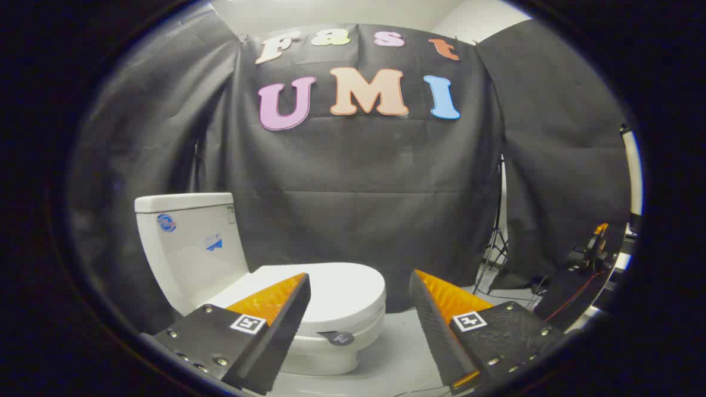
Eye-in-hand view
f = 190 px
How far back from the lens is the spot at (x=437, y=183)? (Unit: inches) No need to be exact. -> 30
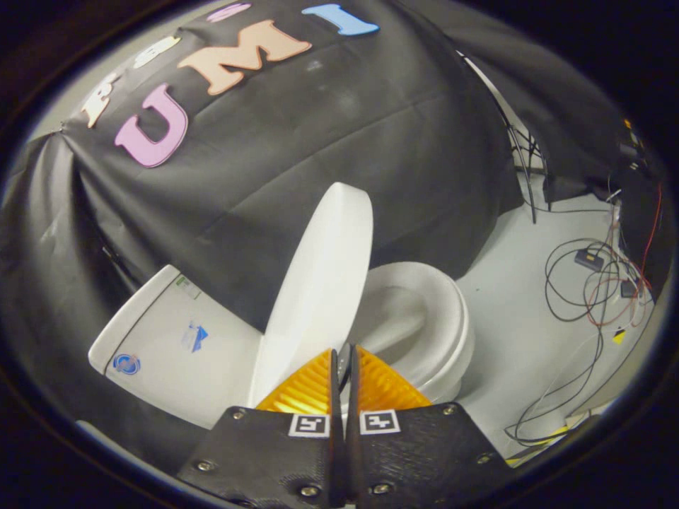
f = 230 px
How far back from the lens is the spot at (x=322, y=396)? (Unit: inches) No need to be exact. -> 3
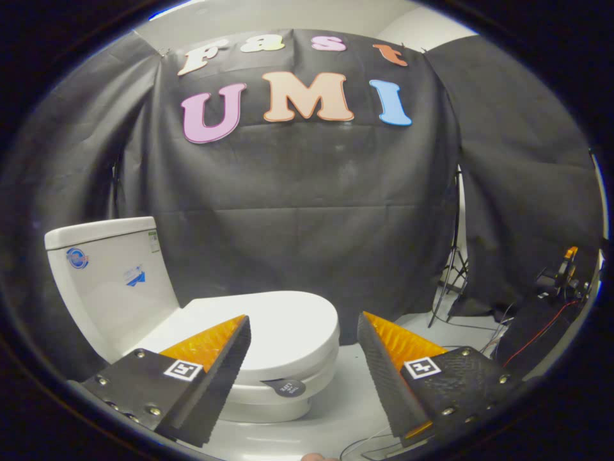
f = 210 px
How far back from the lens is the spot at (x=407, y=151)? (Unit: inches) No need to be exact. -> 28
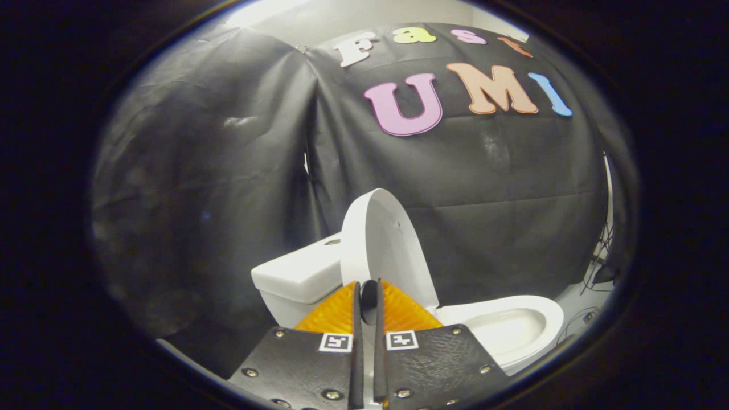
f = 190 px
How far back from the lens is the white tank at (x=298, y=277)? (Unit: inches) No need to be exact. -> 7
